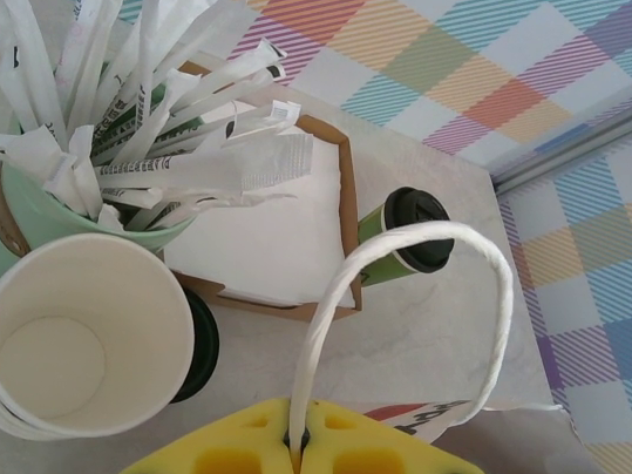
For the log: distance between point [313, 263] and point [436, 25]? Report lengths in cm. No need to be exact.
31 centimetres
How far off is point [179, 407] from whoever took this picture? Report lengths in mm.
356 millimetres
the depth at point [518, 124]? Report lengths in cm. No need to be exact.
75 centimetres
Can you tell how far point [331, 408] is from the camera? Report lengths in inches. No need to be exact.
3 inches
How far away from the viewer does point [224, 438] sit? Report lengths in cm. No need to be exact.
7 centimetres
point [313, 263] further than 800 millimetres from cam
nope
